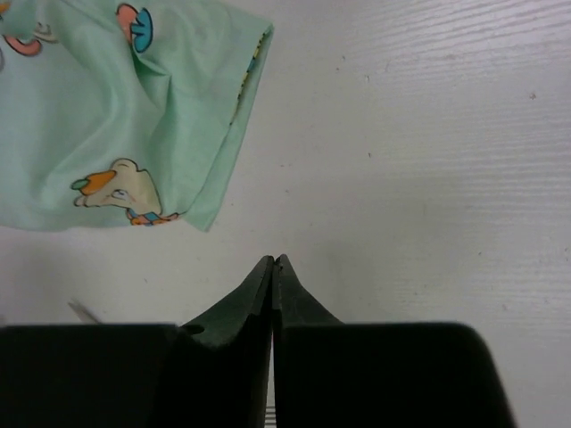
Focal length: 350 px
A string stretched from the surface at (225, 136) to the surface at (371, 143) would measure 10.0 cm.
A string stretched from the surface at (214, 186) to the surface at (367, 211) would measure 11.1 cm.
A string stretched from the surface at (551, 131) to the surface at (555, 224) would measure 4.9 cm.
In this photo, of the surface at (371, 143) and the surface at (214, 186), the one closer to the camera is the surface at (371, 143).
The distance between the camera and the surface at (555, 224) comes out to 18.6 cm.
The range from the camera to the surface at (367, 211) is 22.2 cm.
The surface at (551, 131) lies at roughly 17.7 cm from the camera.
